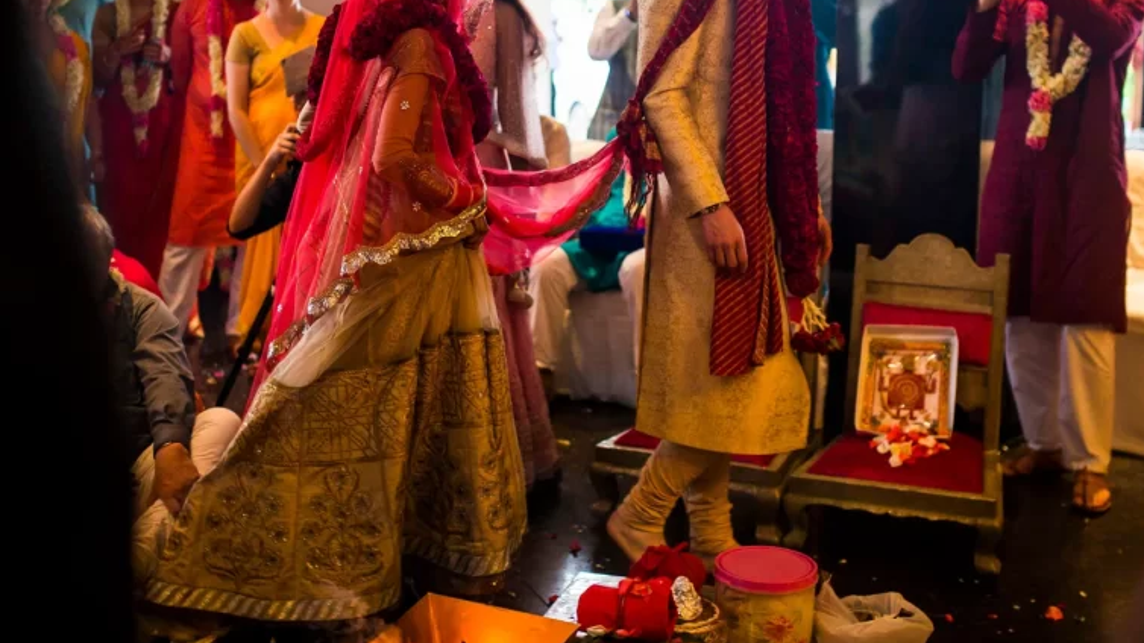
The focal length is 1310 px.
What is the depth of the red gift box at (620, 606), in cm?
265.4
